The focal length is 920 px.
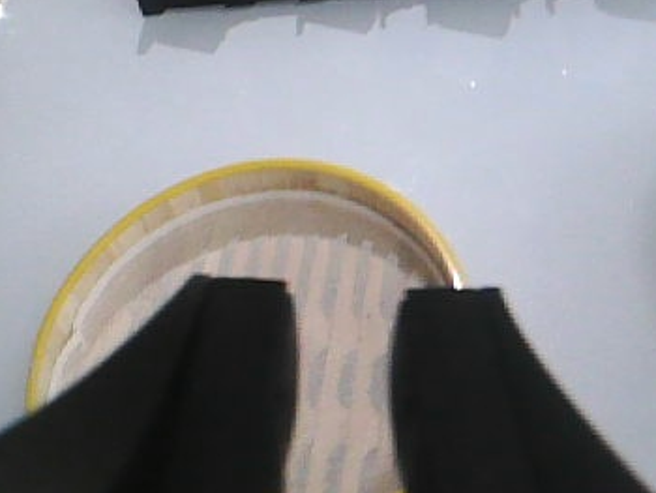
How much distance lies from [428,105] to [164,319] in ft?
1.705

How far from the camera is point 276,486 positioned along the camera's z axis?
83mm

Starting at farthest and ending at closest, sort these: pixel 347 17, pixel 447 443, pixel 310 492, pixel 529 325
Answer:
pixel 347 17 > pixel 529 325 > pixel 310 492 > pixel 447 443

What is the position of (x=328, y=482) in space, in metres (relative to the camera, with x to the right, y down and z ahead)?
(0.001, 0.115, 0.473)

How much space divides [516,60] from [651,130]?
104 millimetres

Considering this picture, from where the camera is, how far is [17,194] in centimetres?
61.4

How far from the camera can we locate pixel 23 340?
0.551 meters

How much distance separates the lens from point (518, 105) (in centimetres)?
59.5

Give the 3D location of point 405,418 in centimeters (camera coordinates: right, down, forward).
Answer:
(0.8, 1.7, 9.2)

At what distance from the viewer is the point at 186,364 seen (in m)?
0.097

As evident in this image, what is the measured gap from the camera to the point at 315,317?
518mm

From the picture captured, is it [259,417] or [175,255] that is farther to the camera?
[175,255]

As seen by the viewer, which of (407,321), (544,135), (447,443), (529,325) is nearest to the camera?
(447,443)

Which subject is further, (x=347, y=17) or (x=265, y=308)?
(x=347, y=17)

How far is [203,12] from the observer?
69.3 centimetres

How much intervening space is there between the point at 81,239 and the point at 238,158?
111 mm

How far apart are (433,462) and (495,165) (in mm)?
503

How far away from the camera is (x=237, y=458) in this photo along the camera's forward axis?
8.5cm

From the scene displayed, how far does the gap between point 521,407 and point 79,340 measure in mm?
440

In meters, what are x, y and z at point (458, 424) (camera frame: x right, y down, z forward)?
(0.012, 0.016, 0.088)

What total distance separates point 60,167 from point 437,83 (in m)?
0.260

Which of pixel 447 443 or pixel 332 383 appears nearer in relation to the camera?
pixel 447 443

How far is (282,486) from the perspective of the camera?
0.277 feet
